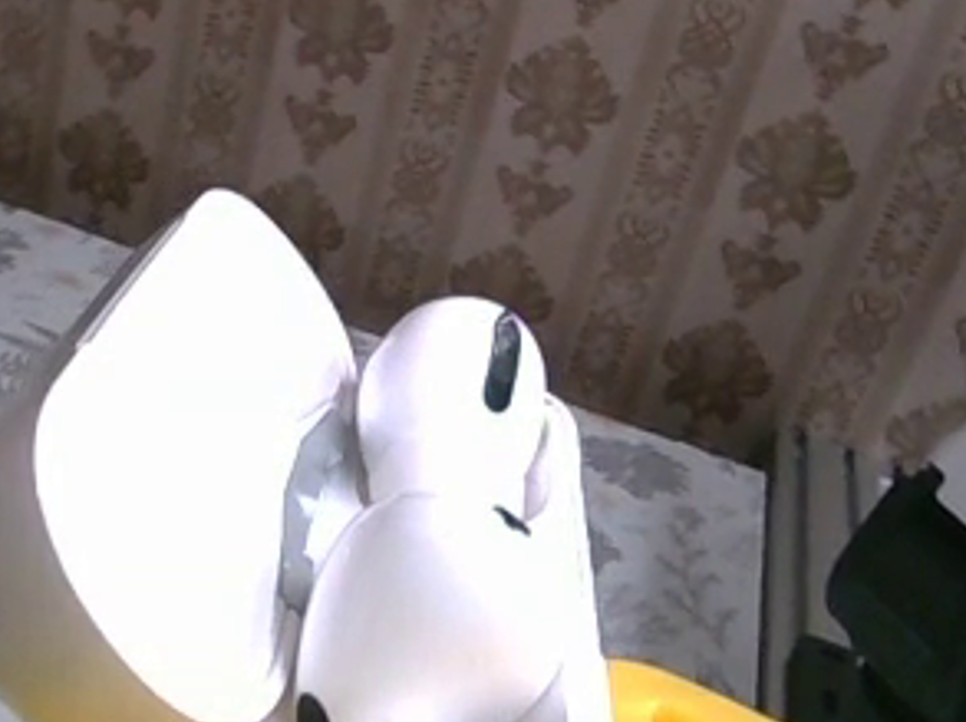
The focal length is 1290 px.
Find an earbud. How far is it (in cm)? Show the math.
Pixel: (433, 618)
Opposite edges: (301, 646), (558, 646)
Span in the image = 558 − 301 = 257 px
Actual span ≈ 1.5 cm
Depth = focal length × actual span / span in the image = 1290 × 1.5 / 257 = 7.5 cm
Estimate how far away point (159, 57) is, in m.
0.826
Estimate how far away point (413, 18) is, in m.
0.766
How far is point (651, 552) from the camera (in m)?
0.645
